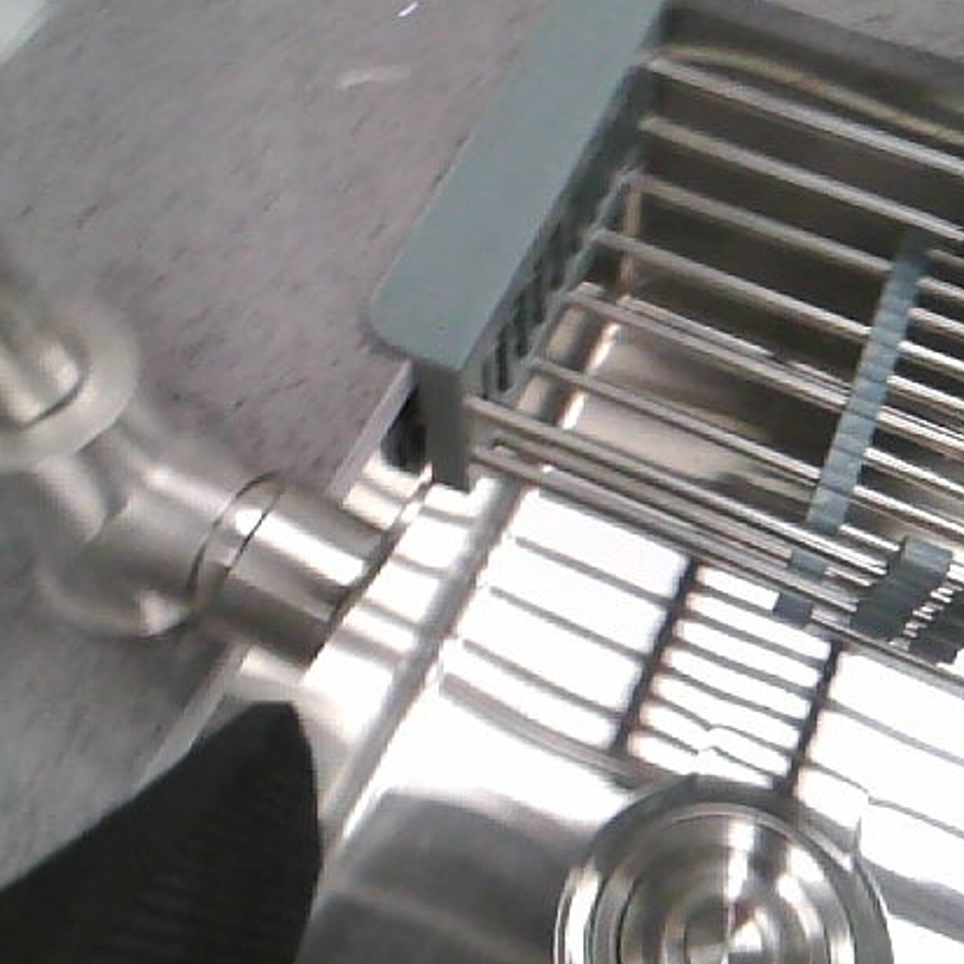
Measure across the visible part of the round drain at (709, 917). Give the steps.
Real span ≈ 12.0 cm
Edges: (561, 917), (883, 917)
Span in the image = 883 - 561 = 322 px
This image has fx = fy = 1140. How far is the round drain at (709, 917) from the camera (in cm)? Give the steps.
Distance from the camera = focal length × real span / span in the image = 1140 × 12.0 / 322 = 42.5 cm
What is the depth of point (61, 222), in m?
0.355
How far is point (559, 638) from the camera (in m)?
0.483
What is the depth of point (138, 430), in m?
0.239
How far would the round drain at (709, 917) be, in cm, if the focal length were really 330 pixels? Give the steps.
Distance from the camera = focal length × real span / span in the image = 330 × 12.0 / 322 = 12.3 cm
